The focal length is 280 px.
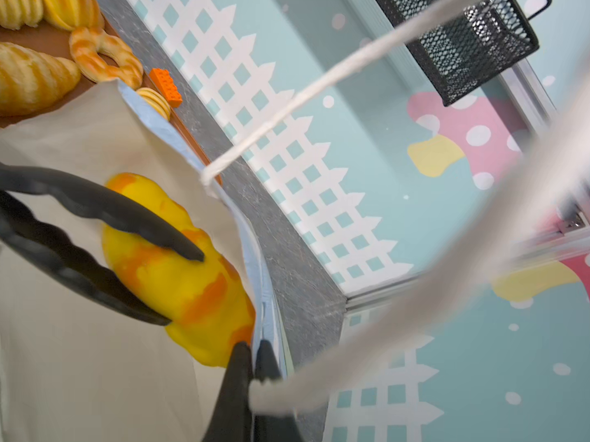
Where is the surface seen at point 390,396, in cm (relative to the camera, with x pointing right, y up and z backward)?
(14.9, -26.7, -49.9)

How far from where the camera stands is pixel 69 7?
0.325 meters

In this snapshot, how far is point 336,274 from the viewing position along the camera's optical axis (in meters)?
0.704

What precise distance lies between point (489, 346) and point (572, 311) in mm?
109

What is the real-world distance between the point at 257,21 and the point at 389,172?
0.363 m

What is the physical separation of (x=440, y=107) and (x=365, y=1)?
20.2 centimetres

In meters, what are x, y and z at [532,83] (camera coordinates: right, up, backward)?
(0.316, 0.177, -0.420)

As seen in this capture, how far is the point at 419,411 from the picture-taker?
45.6 centimetres

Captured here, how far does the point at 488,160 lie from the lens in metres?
0.510

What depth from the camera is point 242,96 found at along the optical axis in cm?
55.6

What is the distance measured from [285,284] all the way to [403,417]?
251 mm

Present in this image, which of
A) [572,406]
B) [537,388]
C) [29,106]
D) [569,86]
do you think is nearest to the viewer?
[29,106]

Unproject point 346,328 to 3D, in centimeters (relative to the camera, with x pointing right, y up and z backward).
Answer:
(11.2, -23.2, -68.5)

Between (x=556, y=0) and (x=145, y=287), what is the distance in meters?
0.574

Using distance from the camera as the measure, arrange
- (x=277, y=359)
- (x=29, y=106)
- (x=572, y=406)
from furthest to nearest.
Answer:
(x=572, y=406) → (x=29, y=106) → (x=277, y=359)

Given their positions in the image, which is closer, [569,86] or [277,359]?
[277,359]

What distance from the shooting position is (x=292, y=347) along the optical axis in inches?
18.74

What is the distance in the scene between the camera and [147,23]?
529 mm

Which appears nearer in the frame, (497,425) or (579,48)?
(497,425)

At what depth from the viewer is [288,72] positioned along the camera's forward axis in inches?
20.28

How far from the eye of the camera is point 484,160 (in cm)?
51.1

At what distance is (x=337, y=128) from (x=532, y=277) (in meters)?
0.391

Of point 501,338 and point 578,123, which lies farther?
point 501,338
